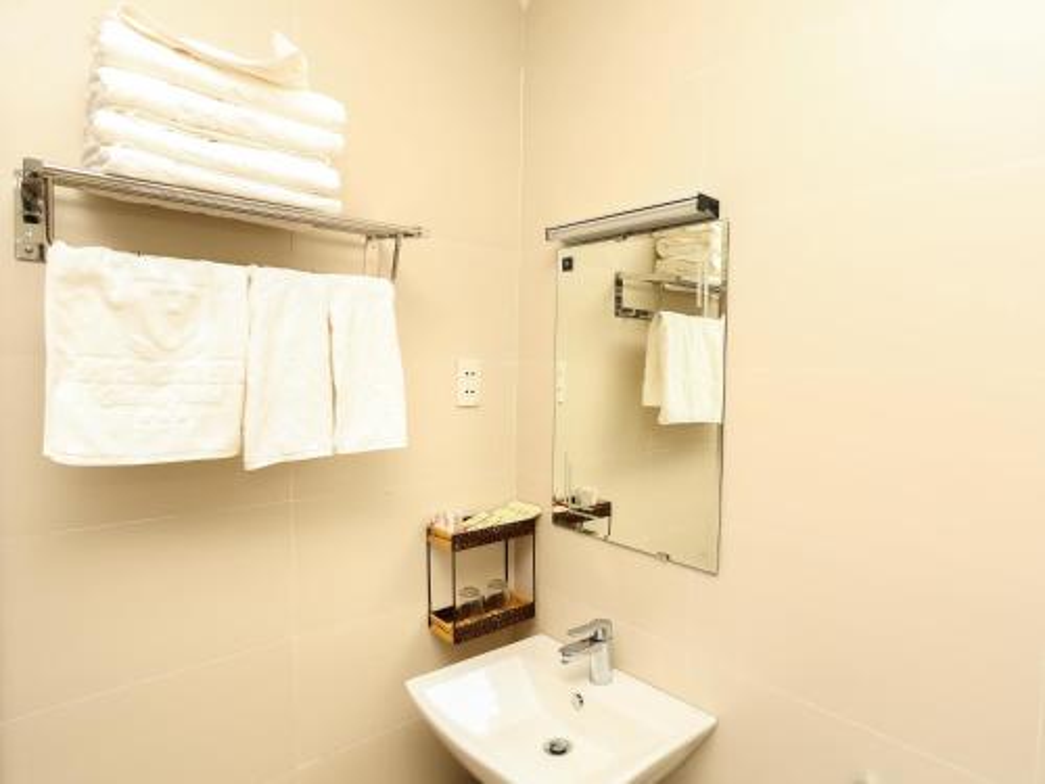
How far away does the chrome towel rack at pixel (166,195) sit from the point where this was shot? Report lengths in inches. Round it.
It's roughly 37 in from the lens.
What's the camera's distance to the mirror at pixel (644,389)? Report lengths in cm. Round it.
Maybe 129 cm.
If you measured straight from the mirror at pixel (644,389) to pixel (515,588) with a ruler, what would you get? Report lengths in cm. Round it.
Around 57 cm.
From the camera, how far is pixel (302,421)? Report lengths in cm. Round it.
The camera is 110 cm from pixel (302,421).
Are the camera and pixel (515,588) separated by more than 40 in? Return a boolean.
true
